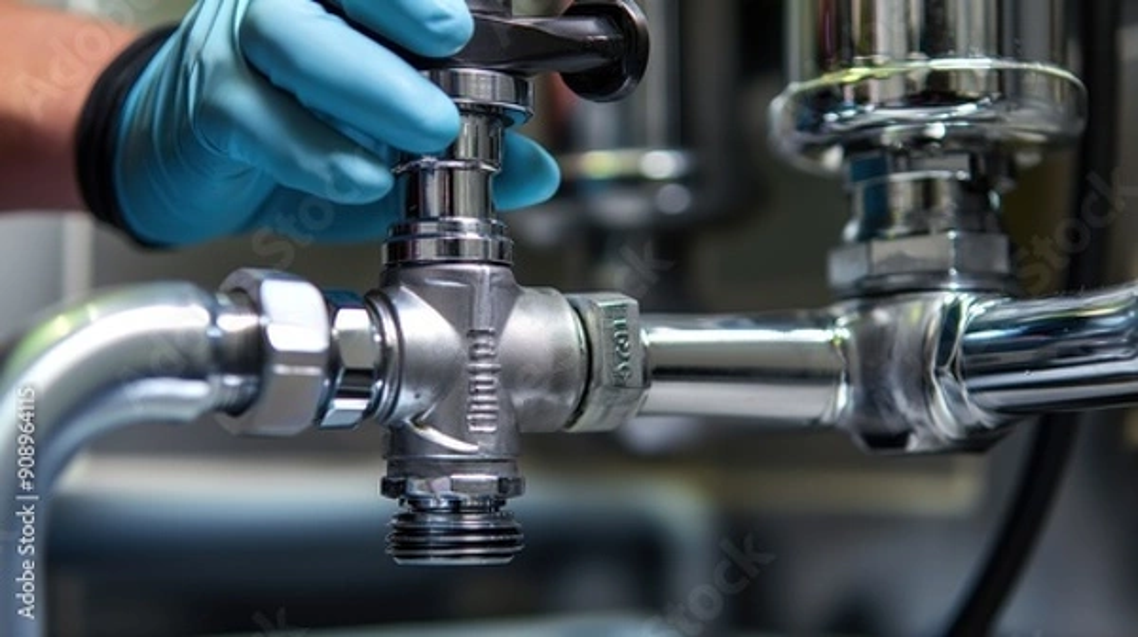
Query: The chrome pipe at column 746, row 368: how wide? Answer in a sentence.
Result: The real-world width of the chrome pipe at column 746, row 368 is close to 37 mm.
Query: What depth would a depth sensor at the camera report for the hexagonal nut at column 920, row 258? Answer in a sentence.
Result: The estimated depth of the hexagonal nut at column 920, row 258 from the camera is 837 mm.
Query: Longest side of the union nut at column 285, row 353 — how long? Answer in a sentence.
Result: End to end, the union nut at column 285, row 353 spans about 53 mm.
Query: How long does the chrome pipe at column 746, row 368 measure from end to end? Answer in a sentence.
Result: The estimate for the length of the chrome pipe at column 746, row 368 is 75 mm.
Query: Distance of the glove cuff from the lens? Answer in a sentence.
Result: Relative to the camera, the glove cuff sits at a depth of 979 mm.
